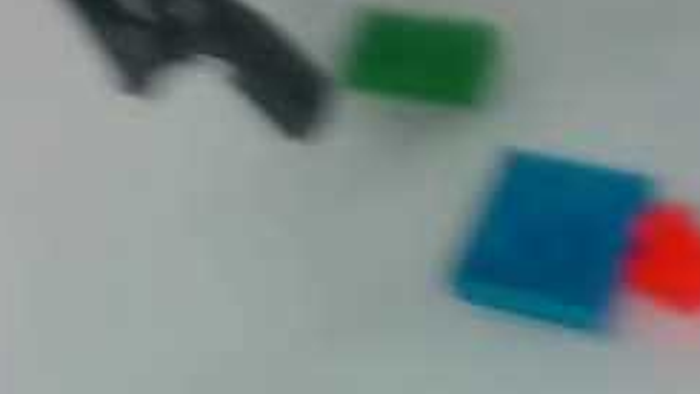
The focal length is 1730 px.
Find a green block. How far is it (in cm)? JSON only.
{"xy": [401, 55], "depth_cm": 36.8}
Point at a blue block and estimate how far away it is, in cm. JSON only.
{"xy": [547, 241], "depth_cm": 33.3}
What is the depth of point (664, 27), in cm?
36.5
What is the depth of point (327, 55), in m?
0.385
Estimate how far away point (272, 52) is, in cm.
27.3
